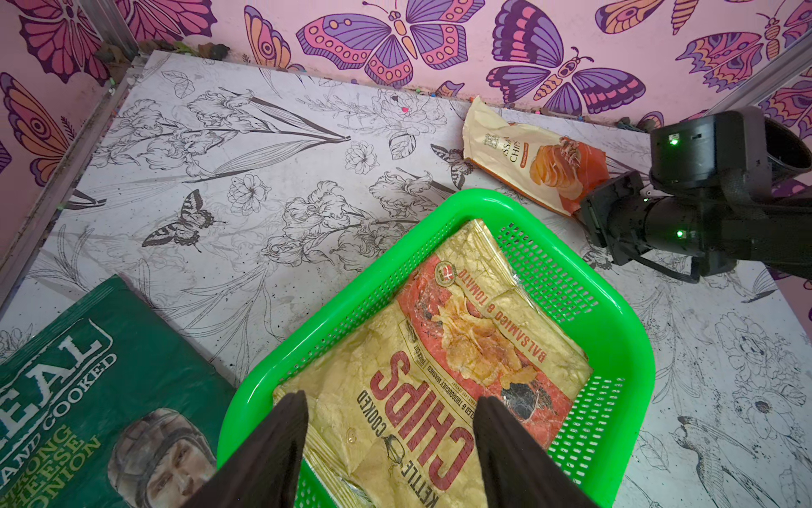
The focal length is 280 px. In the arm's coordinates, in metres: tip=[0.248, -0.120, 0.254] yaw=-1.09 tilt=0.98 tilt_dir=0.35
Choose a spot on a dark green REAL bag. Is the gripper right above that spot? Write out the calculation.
Dark green REAL bag: pixel (114, 399)
Spot straight below the gripper: (353, 413)
Gap right in the image ~ -0.216 m
Gap up in the image ~ 0.010 m
Image right, in the arm's axes = (cos(yaw), sin(yaw)) = (cos(-1.09), sin(-1.09)) = (0.462, -0.887)
Image up, in the arm's axes = (-sin(yaw), cos(yaw)) = (0.887, 0.462)
Move = gap right * image right + gap up * image up = -0.216 * (0.462, -0.887) + 0.010 * (0.887, 0.462) = (-0.091, 0.196) m
New position = tip + move = (0.248, -0.120) + (-0.091, 0.196) = (0.157, 0.076) m
Distance to move = sqrt((-0.091)**2 + 0.196**2) = 0.216 m
Lined up (within 0.02 m)? 0.216 >= 0.02, so no
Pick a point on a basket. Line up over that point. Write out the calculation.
Basket: pixel (593, 445)
Spot straight below the gripper: (353, 413)
Gap right in the image ~ 0.222 m
Gap up in the image ~ -0.024 m
Image right, in the arm's axes = (cos(yaw), sin(yaw)) = (cos(-1.09), sin(-1.09)) = (0.462, -0.887)
Image up, in the arm's axes = (-sin(yaw), cos(yaw)) = (0.887, 0.462)
Move = gap right * image right + gap up * image up = 0.222 * (0.462, -0.887) + (-0.024) * (0.887, 0.462) = (0.081, -0.208) m
New position = tip + move = (0.248, -0.120) + (0.081, -0.208) = (0.329, -0.328) m
Distance to move = sqrt(0.081**2 + (-0.208)**2) = 0.223 m
Lined up already (within 0.02 m)? 0.223 >= 0.02, so no
